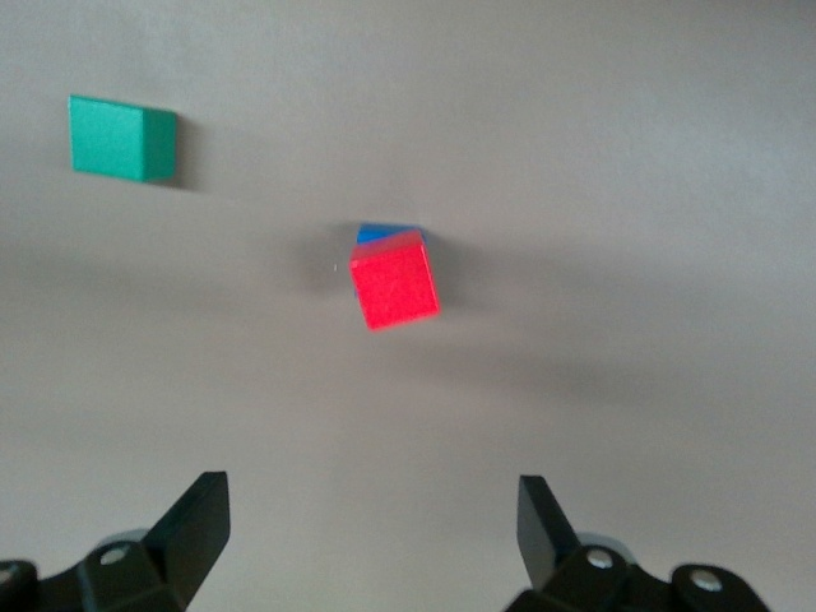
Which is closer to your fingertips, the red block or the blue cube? the red block
